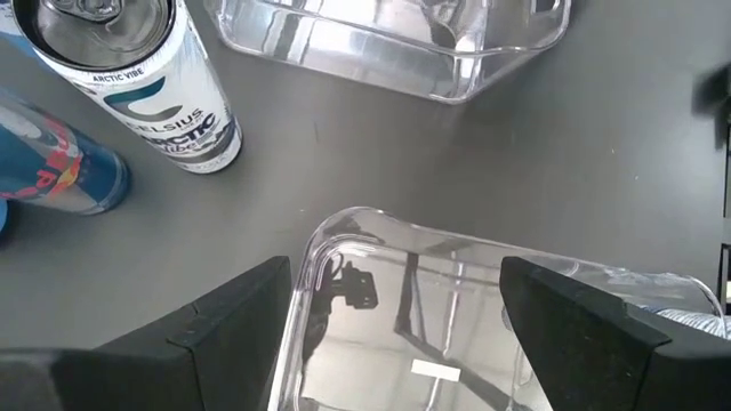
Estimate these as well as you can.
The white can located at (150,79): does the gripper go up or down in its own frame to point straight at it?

up

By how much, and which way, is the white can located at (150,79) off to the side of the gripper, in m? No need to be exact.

0.10 metres to the left

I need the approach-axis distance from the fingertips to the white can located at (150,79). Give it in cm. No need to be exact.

around 6 centimetres

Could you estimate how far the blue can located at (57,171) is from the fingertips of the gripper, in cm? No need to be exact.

around 21 centimetres

